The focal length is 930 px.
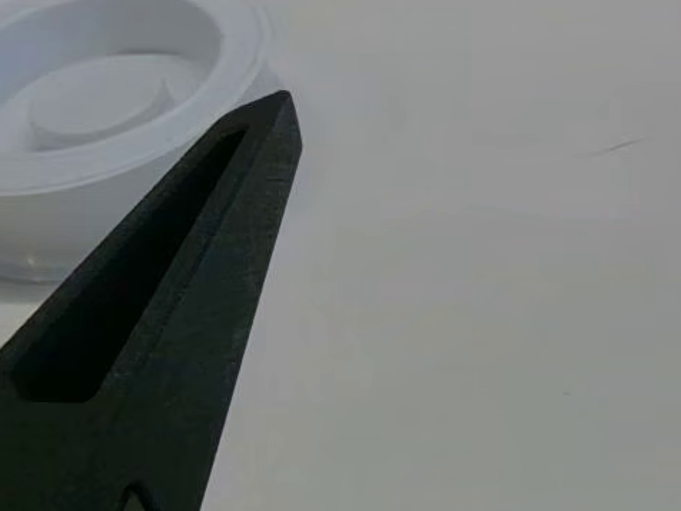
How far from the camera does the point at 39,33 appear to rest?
338 mm

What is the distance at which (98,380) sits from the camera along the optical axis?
0.10m

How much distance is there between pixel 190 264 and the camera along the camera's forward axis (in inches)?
4.02

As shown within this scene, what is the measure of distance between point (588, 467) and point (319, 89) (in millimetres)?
167

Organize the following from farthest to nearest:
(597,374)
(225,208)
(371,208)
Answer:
(371,208), (597,374), (225,208)

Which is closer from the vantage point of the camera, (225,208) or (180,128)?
(225,208)

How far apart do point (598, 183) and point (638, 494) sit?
0.329ft

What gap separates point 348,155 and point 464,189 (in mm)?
43

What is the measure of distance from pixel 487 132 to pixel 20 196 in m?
0.14

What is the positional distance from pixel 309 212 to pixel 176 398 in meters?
0.21

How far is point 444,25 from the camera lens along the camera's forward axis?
34.5 cm

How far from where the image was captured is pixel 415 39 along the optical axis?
34.4cm

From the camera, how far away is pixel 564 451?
0.807ft

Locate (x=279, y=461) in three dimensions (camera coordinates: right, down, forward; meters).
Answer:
(-0.014, 0.055, 0.266)

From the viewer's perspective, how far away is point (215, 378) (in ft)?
0.36

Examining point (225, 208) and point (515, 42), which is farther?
point (515, 42)

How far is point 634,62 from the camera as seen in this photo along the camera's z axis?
0.31 meters

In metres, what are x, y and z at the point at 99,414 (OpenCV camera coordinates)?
(-0.020, 0.013, 0.088)

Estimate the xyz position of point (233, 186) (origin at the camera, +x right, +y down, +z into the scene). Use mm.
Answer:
(-12, -8, 112)

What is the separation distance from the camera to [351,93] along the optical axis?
1.097 feet

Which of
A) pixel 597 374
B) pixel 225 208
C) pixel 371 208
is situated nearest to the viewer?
pixel 225 208

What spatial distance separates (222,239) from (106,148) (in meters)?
0.19
